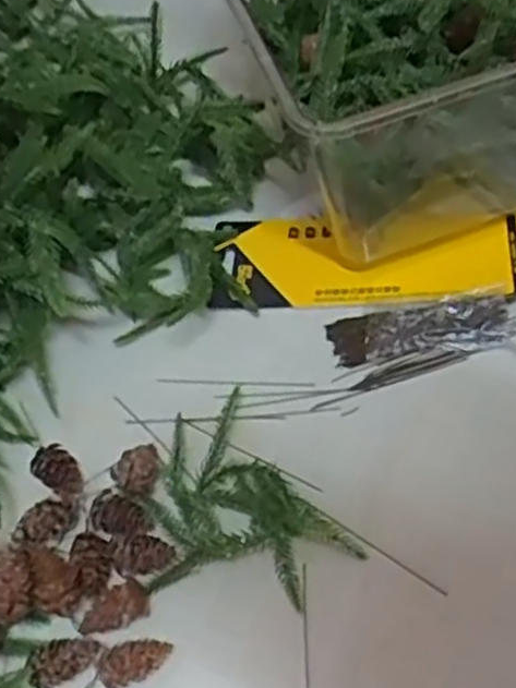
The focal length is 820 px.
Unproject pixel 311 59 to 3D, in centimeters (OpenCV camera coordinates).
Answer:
(3.4, -17.5, 51.5)

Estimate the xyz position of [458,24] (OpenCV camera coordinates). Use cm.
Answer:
(12.8, -20.2, 52.1)

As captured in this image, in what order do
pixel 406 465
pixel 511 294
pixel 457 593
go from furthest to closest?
pixel 511 294 > pixel 406 465 > pixel 457 593

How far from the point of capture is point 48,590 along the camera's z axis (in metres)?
0.424

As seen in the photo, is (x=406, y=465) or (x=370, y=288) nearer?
(x=406, y=465)

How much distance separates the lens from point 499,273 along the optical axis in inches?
21.77

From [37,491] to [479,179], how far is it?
35.1cm

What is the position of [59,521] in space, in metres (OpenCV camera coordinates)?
(-0.109, 0.099, 0.461)

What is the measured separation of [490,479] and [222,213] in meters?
0.273

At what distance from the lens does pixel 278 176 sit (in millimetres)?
614

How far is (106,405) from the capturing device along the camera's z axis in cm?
52.5

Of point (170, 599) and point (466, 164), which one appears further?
point (466, 164)

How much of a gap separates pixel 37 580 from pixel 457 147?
344mm

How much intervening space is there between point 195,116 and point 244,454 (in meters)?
0.239

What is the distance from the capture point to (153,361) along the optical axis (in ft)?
1.762

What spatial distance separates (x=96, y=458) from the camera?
505 mm

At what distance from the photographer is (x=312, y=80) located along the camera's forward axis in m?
0.497

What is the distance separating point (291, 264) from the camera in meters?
0.562

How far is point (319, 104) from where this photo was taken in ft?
1.604

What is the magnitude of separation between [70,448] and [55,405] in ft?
0.102

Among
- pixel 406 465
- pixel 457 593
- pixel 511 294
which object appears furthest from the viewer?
pixel 511 294

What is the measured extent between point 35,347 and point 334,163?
23.4cm

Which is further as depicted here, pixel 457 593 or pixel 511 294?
pixel 511 294
